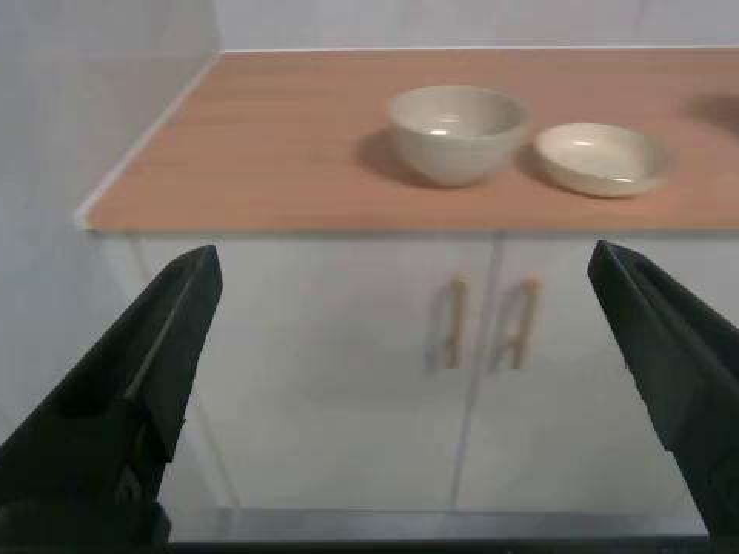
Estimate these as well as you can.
[INFO] the spot at 365,166 or the spot at 604,422 farther away: the spot at 604,422
[INFO] the spot at 290,203 or the spot at 237,320 farther away: the spot at 237,320
[INFO] the spot at 294,500 or the spot at 361,254 farther away: the spot at 294,500
[INFO] the spot at 236,399 camera depth: 25.5 inches
